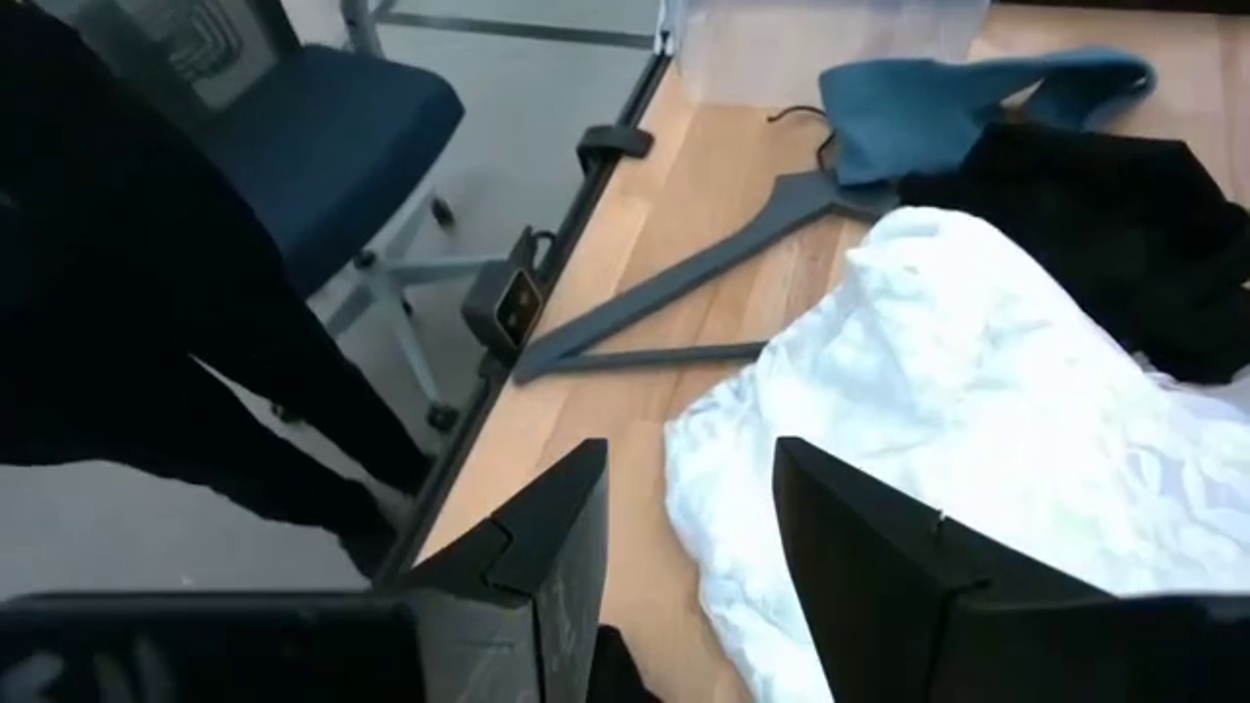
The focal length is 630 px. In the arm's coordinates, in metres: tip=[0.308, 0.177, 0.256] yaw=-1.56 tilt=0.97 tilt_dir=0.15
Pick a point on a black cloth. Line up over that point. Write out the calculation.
Black cloth: at (1108, 204)
Going straight down, the gripper lands at: (746, 665)
Offset right in the picture ≈ 0.236 m
Offset up in the picture ≈ 0.233 m
Picture right, in the arm's axes = (cos(yaw), sin(yaw)) = (cos(-1.56), sin(-1.56)) = (0.011, -1.000)
Picture up, in the arm's axes = (-sin(yaw), cos(yaw)) = (1.000, 0.011)
Move = offset right × picture right + offset up × picture up = 0.236 × (0.011, -1.000) + 0.233 × (1.000, 0.011) = (0.236, -0.233) m
Goal = tip + move = (0.308, 0.177) + (0.236, -0.233) = (0.544, -0.056) m
Distance to move = √(0.236² + (-0.233)²) = 0.332 m
Lined up before moving (within 0.02 m)? 0.332 ≥ 0.02, so no
